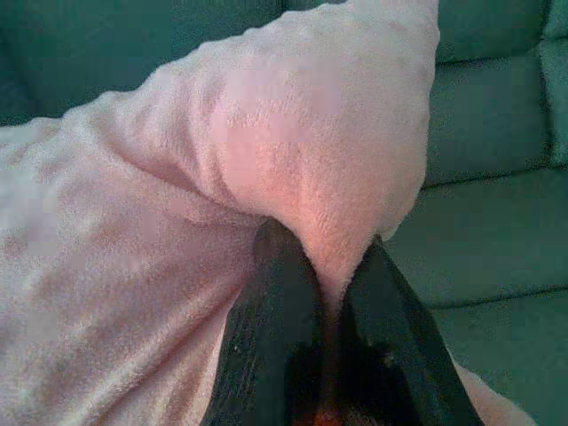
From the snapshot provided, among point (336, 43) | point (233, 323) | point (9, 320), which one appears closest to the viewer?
point (233, 323)

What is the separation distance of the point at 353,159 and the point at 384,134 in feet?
0.038

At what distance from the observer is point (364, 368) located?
0.062 m

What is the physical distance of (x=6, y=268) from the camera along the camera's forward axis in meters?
0.094

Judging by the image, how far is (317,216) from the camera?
2.78 inches

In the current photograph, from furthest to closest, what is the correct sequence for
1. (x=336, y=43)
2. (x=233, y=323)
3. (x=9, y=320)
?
(x=336, y=43) → (x=9, y=320) → (x=233, y=323)

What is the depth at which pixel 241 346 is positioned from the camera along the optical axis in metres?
0.060

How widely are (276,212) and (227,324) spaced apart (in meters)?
0.028

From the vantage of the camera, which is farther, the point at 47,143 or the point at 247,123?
the point at 47,143

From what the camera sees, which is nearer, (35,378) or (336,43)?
(35,378)

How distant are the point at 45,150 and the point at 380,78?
0.381ft

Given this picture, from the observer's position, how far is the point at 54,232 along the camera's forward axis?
0.100 meters

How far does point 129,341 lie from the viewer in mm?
85

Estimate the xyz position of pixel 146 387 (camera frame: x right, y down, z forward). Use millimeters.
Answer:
(-31, 40, 81)

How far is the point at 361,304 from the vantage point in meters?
0.063

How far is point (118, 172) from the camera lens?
0.110 meters

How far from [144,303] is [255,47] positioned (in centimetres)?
8.6

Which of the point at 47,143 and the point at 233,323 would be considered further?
the point at 47,143

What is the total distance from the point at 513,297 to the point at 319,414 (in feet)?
1.946

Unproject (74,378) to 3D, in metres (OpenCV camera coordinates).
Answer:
(-0.047, 0.038, 0.080)

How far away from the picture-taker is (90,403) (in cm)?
7.8

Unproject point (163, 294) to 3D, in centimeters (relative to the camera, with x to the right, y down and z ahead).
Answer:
(-3.1, 2.2, 9.3)
